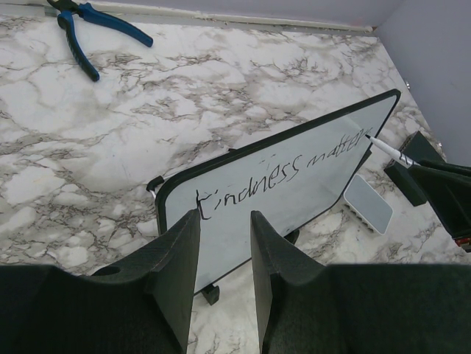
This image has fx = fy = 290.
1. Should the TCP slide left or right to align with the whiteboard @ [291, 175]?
Going by the photo, right.
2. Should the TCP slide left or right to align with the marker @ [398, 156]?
Going by the photo, right.
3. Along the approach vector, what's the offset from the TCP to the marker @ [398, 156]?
Approximately 14.5 cm.
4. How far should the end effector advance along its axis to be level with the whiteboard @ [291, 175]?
10.4 cm ahead.
